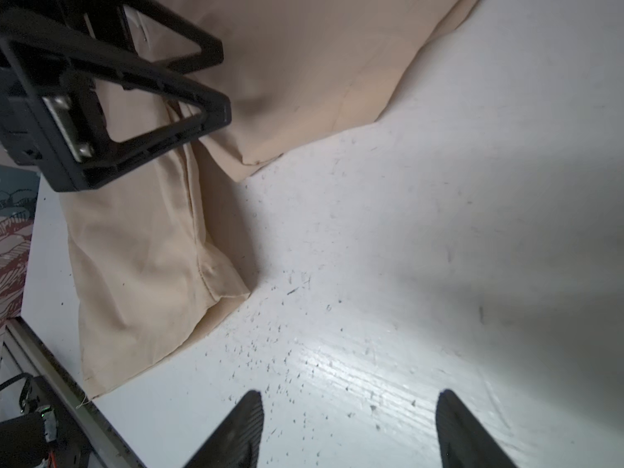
Ignoring sideways offset, the beige cloth at (316, 57) is ahead of the fingertips along the approach axis by 164 mm.
In this image, the beige cloth at (316, 57) sits on the gripper's left.
The up/down move of the end effector in its own frame that lines it up with the beige cloth at (316, 57) is 108 mm up.
